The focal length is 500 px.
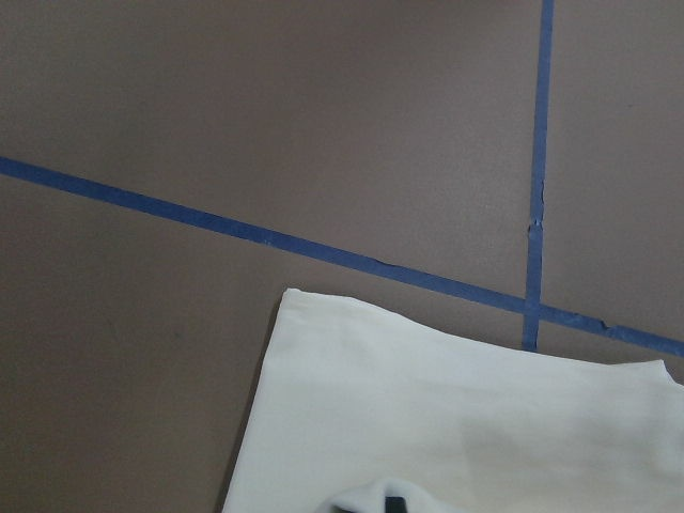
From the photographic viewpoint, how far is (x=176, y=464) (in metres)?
0.243

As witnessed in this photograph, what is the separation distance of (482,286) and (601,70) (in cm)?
22.2

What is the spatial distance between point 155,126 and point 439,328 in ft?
0.688

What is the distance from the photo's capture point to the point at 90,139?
0.294 m

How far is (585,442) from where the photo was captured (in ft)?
0.919

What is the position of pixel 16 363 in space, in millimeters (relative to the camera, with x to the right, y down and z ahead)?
(-162, 52, 245)

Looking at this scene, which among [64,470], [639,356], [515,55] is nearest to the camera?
[64,470]

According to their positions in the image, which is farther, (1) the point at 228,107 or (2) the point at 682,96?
(2) the point at 682,96

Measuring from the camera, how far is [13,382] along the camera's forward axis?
24.3 cm

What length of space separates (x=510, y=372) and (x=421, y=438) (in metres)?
0.066

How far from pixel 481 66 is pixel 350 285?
0.202 meters

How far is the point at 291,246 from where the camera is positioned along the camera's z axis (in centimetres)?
28.8

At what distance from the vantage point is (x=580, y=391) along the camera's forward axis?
28.9cm

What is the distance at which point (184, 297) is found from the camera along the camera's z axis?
269 mm

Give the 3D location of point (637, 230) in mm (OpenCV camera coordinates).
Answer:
(202, -20, 341)

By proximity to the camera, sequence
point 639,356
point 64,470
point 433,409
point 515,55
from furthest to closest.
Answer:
point 515,55 > point 639,356 > point 433,409 > point 64,470

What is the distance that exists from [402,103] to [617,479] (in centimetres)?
26.4

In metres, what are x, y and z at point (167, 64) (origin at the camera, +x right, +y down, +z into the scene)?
(-0.113, -0.126, 0.321)

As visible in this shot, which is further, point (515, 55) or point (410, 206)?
point (515, 55)

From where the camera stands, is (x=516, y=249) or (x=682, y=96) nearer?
(x=516, y=249)

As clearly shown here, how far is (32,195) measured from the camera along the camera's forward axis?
0.277 meters

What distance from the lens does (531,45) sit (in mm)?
385

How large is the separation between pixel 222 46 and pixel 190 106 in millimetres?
53
